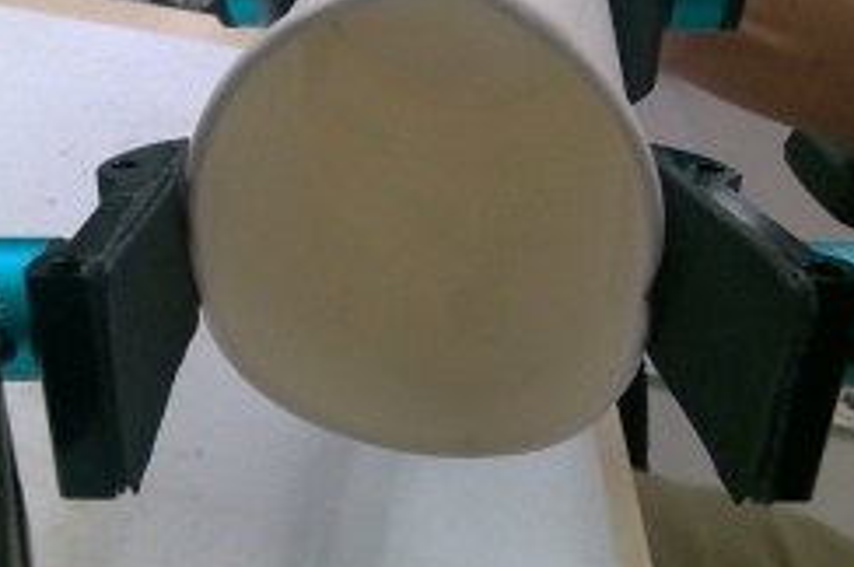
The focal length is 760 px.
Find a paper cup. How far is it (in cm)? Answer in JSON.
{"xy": [428, 215], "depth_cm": 9.2}
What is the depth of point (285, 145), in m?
0.091
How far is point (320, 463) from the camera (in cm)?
22.3
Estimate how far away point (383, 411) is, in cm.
9.7
